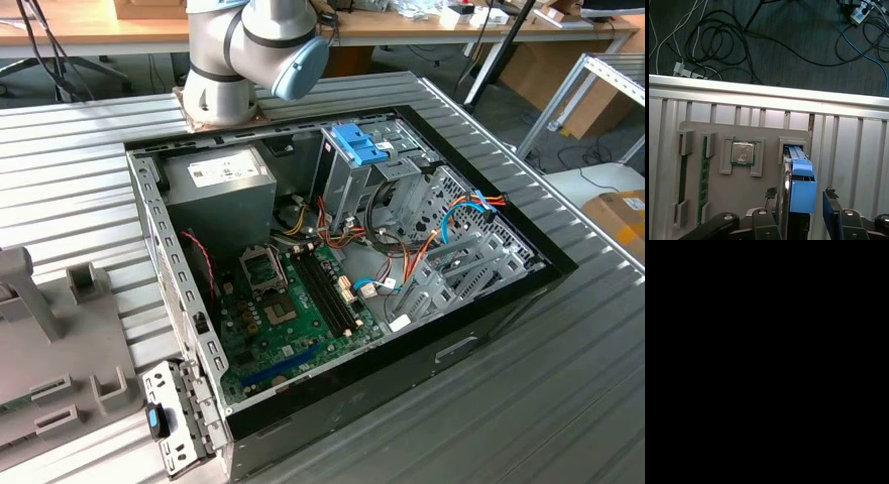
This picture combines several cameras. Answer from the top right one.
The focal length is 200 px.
Along the viewing direction, how far away is the processor chip seen at (743, 152)? [inches] Tell me briefly.
11.9 in or so.

Along the viewing direction, how far away is the disk seen at (800, 186)? [inches] Tell me briefly.
6.3 in or so.

Along the viewing direction, how far away is the spot at pixel (880, 16)? [inches] Tell me briefly.
43.2 in or so.

Along the viewing direction, how far away is the grey holder seen at (694, 150)? [inches] Tell me briefly.
12.5 in or so.

Along the viewing direction, how far away is the spot at pixel (651, 43)? [inches] Tell me briefly.
47.9 in or so.

